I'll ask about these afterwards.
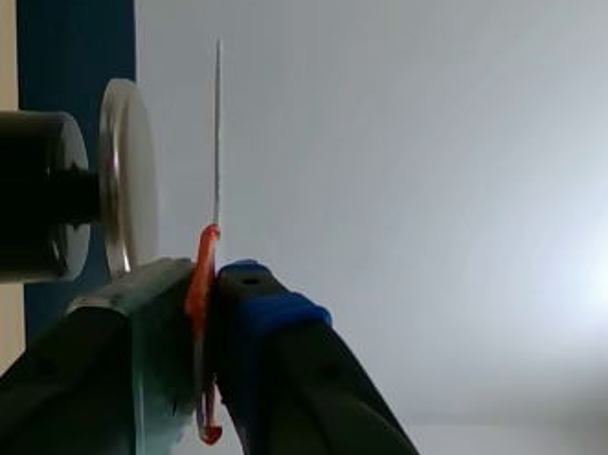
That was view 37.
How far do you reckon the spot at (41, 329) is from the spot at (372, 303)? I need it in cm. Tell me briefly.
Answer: I'd say 144 centimetres.
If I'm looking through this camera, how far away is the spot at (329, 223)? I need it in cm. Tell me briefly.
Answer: Somewhere near 164 centimetres.
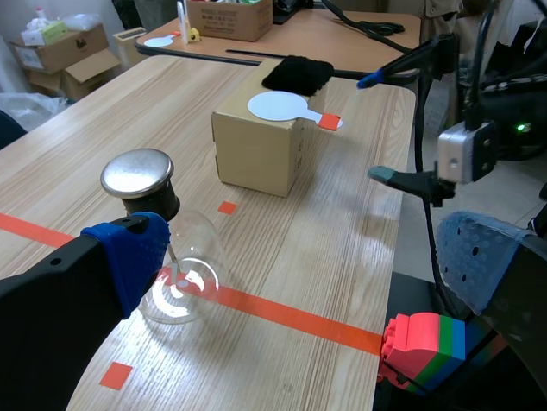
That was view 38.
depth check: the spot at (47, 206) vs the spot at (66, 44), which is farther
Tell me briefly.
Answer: the spot at (66, 44)
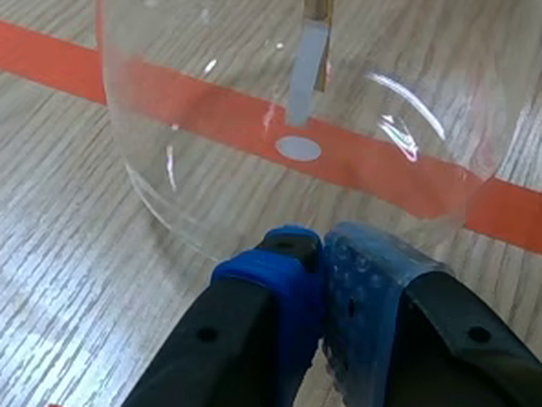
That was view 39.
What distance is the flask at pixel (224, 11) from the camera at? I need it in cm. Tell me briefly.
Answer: I'd estimate 23 centimetres.
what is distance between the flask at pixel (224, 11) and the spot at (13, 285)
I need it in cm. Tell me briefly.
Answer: roughly 11 centimetres
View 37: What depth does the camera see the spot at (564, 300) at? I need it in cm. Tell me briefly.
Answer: Somewhere near 195 centimetres.
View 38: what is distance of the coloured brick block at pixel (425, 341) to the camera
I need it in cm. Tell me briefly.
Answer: Approximately 25 centimetres.
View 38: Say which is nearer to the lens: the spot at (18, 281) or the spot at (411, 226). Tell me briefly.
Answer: Looks like the spot at (18, 281).
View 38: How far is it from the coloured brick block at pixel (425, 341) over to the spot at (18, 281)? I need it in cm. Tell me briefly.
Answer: I'd say 27 centimetres.
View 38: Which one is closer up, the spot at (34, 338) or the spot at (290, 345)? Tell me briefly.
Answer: It's the spot at (34, 338).
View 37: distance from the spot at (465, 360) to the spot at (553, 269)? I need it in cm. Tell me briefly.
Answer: Around 54 centimetres, point to point.
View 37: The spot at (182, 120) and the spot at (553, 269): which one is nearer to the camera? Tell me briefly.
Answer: Should be the spot at (182, 120).
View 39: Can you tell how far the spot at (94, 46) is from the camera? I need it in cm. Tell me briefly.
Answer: Close to 22 centimetres.
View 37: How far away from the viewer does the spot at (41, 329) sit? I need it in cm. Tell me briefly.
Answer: 56 centimetres from the camera.
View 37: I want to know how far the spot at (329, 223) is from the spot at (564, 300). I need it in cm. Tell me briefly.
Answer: That's roughly 74 centimetres.
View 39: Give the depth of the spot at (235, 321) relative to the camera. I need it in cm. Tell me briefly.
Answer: Maybe 9 centimetres.
